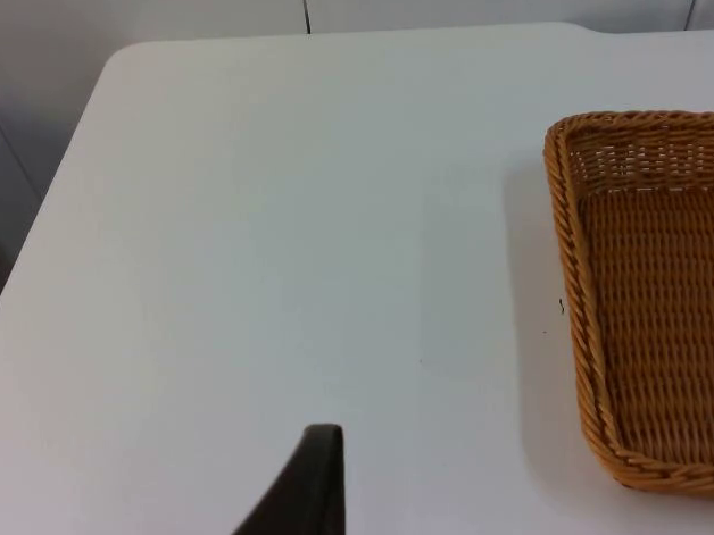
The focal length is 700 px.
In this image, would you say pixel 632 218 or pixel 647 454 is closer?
pixel 647 454

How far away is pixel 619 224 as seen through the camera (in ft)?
1.723

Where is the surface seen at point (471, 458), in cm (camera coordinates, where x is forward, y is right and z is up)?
(42.1, 6.9, -11.6)

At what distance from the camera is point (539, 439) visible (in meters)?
0.426

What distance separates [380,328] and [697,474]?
217 millimetres

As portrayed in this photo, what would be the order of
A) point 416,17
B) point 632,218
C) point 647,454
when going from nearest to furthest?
point 647,454, point 632,218, point 416,17

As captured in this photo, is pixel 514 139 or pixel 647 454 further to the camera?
pixel 514 139

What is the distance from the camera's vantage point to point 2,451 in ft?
1.446

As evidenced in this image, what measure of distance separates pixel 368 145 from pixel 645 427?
333 mm

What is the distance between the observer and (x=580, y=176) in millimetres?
543

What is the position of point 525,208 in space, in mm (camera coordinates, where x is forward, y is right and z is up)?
(560, 135, 47)

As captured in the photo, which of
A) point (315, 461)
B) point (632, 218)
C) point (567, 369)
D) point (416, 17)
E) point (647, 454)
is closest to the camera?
point (315, 461)

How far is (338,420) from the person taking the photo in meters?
0.443

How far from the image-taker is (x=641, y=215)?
1.740 ft

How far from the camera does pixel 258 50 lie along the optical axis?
0.738 metres

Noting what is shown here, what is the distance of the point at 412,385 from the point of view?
45.7 cm

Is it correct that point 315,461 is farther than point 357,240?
No

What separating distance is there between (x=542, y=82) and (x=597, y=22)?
0.121 metres

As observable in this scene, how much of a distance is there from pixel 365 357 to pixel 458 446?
0.291 feet

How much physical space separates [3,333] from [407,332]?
0.288 m

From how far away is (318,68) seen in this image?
2.328 ft

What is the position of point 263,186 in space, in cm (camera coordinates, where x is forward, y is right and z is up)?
(59.5, -8.0, 6.9)

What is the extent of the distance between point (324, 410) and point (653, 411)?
0.202 m
